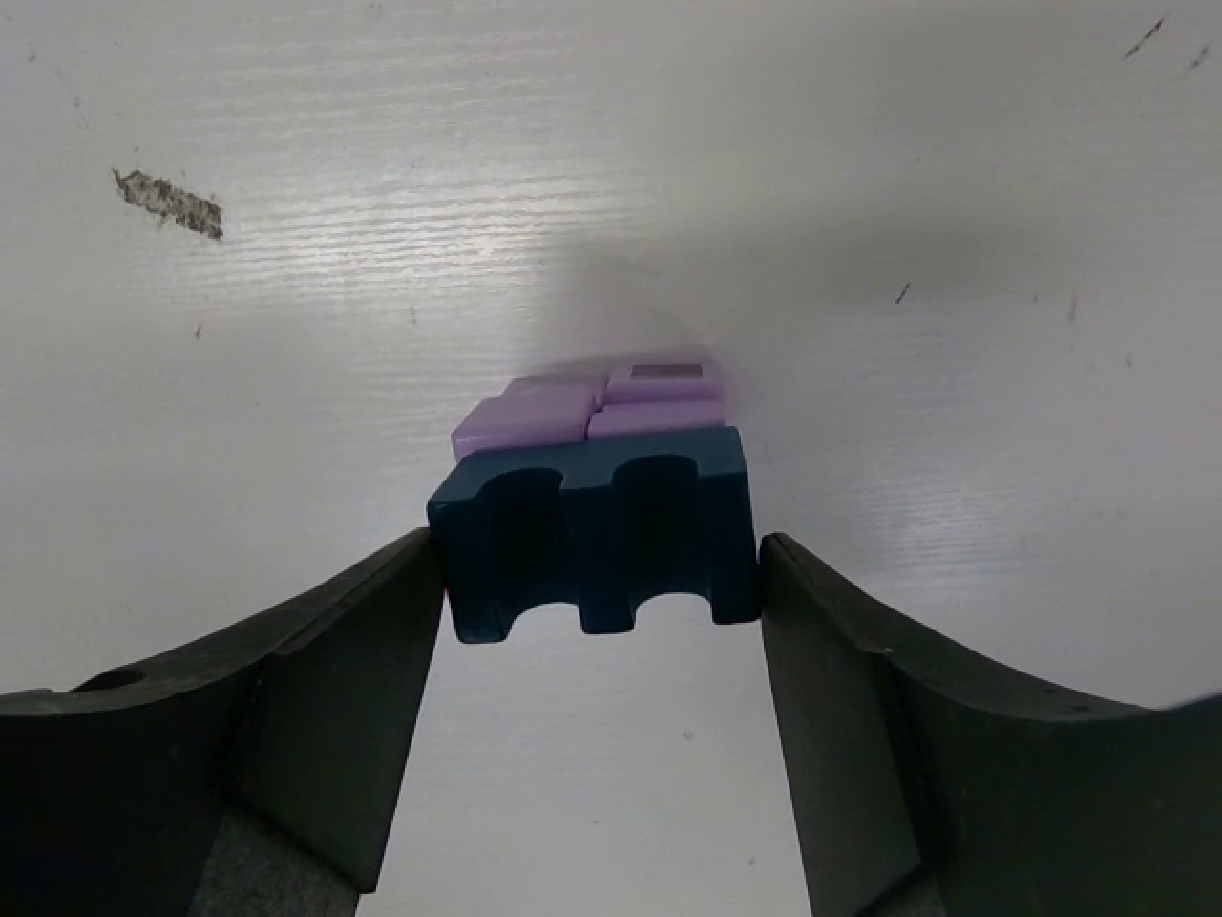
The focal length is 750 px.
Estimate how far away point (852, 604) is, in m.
0.10
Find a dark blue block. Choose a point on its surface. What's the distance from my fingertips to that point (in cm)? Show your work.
Where the fingertips would meet: at (598, 549), depth ≈ 14.9 cm
Dark blue block: at (604, 526), depth ≈ 13.5 cm
Ahead = object depth - fingertip depth = 13.5 - 14.9 = -1.4 cm
Right of the fingertips ≈ 0.2 cm
Down from the fingertips ≈ -0.6 cm
Straight-line distance = √(ahead² + right² + down²) = √((-1.4)² + 0.2² + (-0.6)²) = 1.5 cm
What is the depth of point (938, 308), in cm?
20.6
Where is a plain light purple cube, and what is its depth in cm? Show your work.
Position in the image: (634, 383)
Edge pixels: (607, 384), (720, 380)
Span in the image = √((720 - 607)² + (384 - 380)²) = 113 px
Physical span ≈ 2.8 cm
Distance = focal length · physical span / span in the image = 750 · 2.8 / 113 = 18.6 cm
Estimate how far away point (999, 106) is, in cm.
18.9
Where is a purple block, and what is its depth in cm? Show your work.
Position in the image: (659, 415)
Edge pixels: (589, 424), (722, 409)
Span in the image = √((722 - 589)² + (424 - 409)²) = 134 px
Physical span ≈ 2.9 cm
Distance = focal length · physical span / span in the image = 750 · 2.9 / 134 = 16.2 cm
